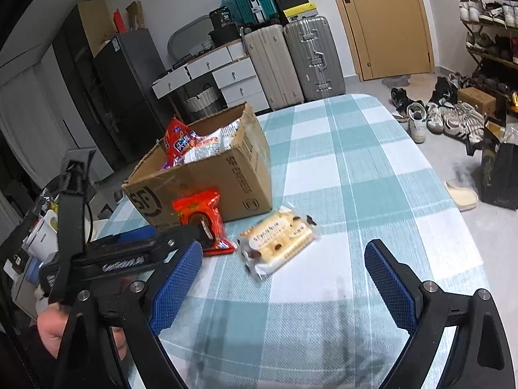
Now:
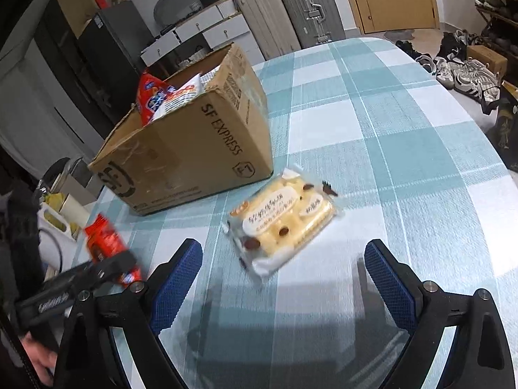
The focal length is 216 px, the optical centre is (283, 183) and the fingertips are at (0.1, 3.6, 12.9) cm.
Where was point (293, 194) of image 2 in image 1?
[285, 223]
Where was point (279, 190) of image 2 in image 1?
[276, 220]
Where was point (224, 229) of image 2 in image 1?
[234, 246]
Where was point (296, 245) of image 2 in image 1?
[286, 256]
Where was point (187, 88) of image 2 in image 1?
[212, 139]
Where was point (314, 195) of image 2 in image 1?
[300, 224]
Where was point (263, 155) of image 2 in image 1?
[266, 195]
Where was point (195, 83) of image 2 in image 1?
[218, 136]
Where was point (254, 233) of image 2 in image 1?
[257, 248]
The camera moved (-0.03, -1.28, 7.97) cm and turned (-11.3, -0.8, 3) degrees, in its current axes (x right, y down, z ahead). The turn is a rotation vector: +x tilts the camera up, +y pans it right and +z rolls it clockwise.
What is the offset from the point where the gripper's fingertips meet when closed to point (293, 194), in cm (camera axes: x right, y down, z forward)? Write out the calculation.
In image 1: (285, 223)
Lens distortion: small
With the camera's turn undone = (285, 223) rotated by (11.3, 0.8, -3) degrees = (289, 180)
Disparity in y = 180 - 194 = -14 px
Pixels from centre = 180 - 183 = -3 px
Depth = (focal length * move down - pixels from centre * move ahead) / disparity = (216 * (-1.28) - (-3) * 7.97) / (-14) = (-276.48 - (-23.91)) / (-14) = -252.57 / (-14) = 18.0 cm
Right of the camera = (x - centre x) * depth / focal length = (293 - 283) * 18.0 / 216 = 0.8 cm
Down from the camera = (y - centre y) * depth / focal length = (194 - 183) * 18.0 / 216 = 0.9 cm
From the fingertips = (right, down, depth) - fingertips = (0.8, 0.9, 18.0) - (0.1, 3.6, 12.9) = (0.7, -2.7, 5.1) cm
Would the fingertips close on that exact spot? no
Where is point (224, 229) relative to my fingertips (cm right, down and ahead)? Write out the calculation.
In image 1: (234, 246)
Lens distortion: too large to triangulate
Depth by eye ~ 19.4 cm
Right of the camera ~ -5.5 cm
Down from the camera ~ 4.3 cm
From the fingertips = (right, down, depth) - fingertips = (-5.5, 4.3, 19.4) - (0.1, 3.6, 12.9) = (-5.6, 0.7, 6.5) cm
Would the fingertips close on that exact spot? no
